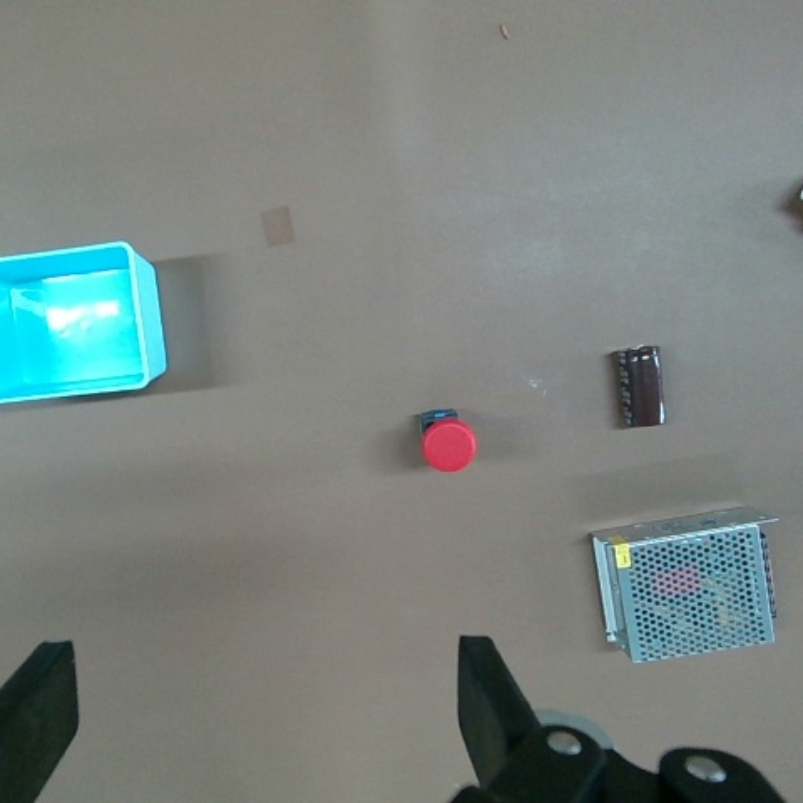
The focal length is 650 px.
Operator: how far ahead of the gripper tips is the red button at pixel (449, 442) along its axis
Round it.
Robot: 30 cm or so.
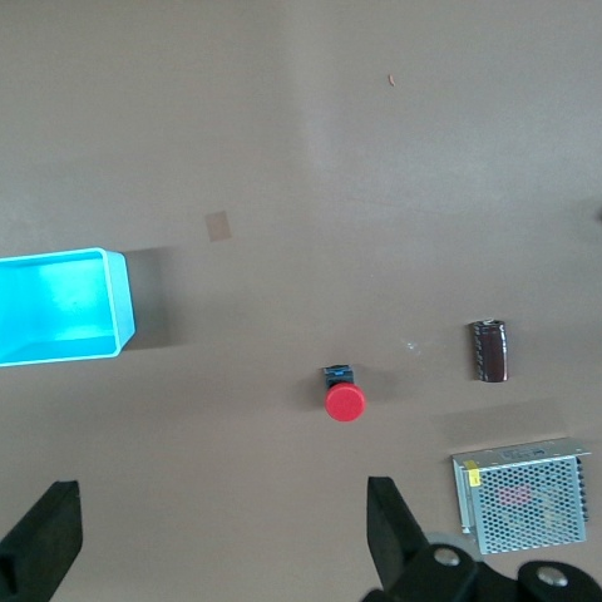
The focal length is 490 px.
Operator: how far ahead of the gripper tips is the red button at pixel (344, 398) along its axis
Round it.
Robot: 30 cm or so.
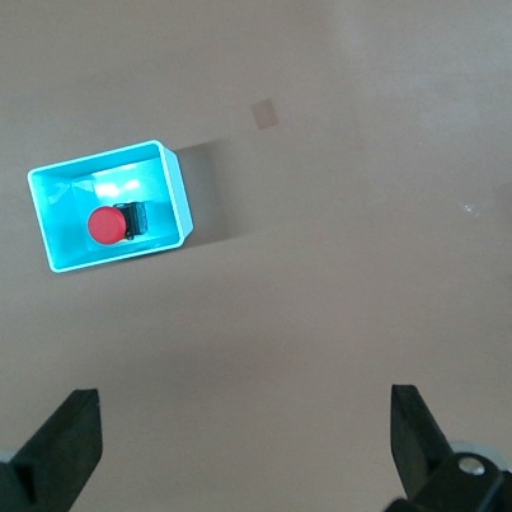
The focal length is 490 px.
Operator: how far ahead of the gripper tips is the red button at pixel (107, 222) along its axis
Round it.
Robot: 32 cm or so.
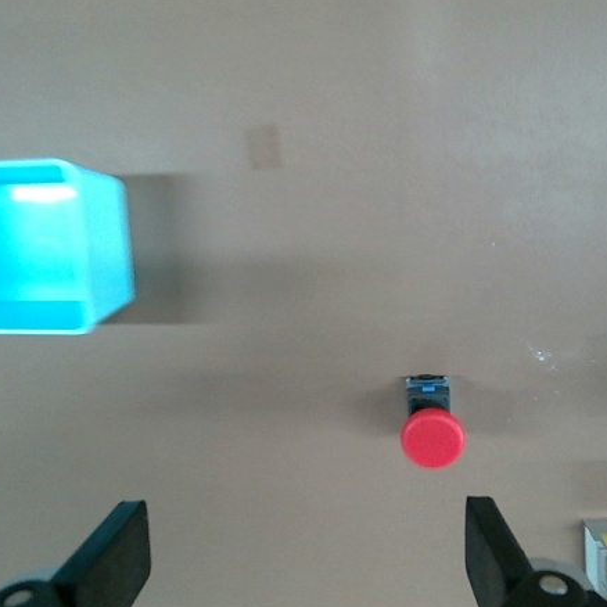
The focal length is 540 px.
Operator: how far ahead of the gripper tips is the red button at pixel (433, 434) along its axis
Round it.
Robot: 16 cm or so.
